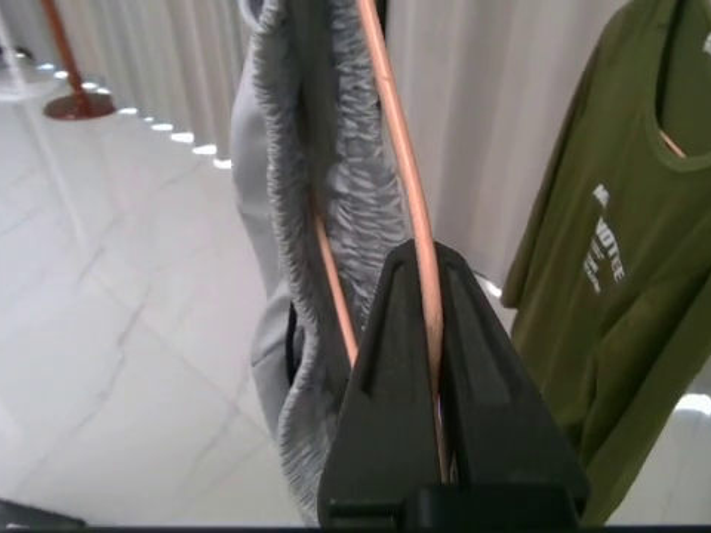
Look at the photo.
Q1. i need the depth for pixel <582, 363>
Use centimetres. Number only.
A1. 53.9

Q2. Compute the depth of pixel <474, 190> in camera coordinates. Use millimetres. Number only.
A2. 1500

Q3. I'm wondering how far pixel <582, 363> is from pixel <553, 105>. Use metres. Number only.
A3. 0.858

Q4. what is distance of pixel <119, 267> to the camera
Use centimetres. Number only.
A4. 170.5

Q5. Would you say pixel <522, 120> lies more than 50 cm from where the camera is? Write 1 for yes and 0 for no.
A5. 1

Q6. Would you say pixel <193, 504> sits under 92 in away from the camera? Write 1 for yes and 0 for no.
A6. 1

